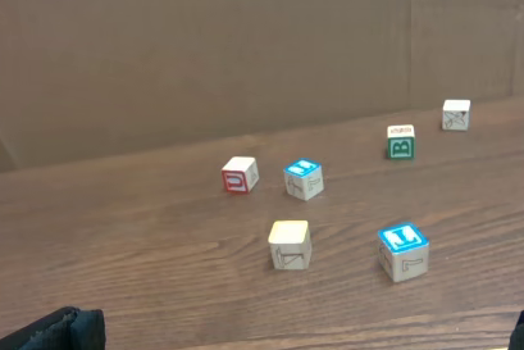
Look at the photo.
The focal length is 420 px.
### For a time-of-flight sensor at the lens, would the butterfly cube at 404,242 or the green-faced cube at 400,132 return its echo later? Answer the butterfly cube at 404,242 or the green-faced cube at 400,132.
The green-faced cube.

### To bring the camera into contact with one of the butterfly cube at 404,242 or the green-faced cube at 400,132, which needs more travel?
The green-faced cube.

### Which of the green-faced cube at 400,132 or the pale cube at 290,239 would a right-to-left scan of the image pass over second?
The pale cube.

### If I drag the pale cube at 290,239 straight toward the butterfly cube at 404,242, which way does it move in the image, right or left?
Right.

